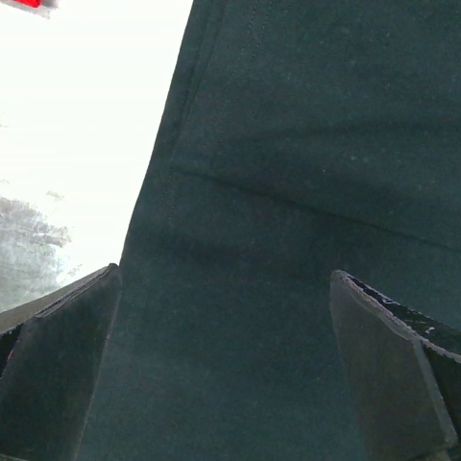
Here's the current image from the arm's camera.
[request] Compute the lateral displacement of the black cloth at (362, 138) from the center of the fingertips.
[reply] right: 0.076 m
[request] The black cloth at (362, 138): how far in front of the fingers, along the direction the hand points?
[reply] about 0.100 m
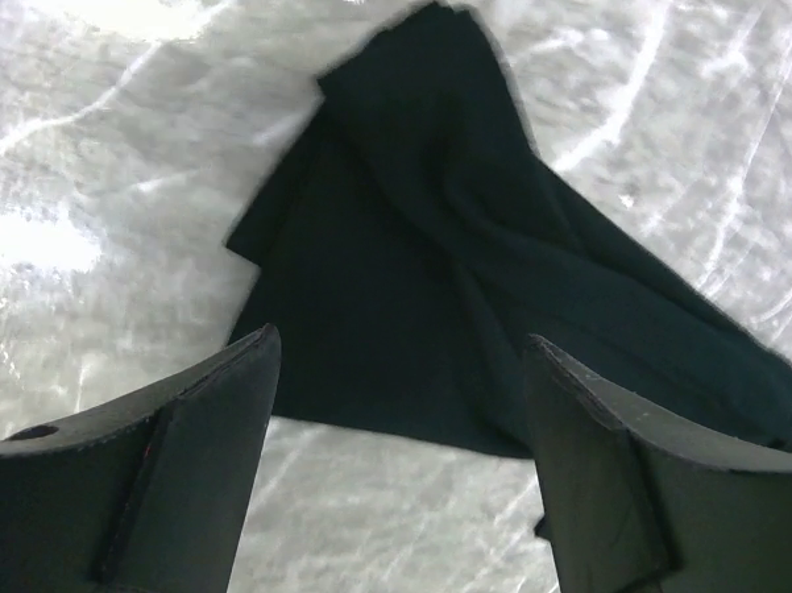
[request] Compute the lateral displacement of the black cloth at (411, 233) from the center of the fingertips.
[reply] right: 0.001 m
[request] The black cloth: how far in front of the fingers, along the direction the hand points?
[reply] about 0.084 m
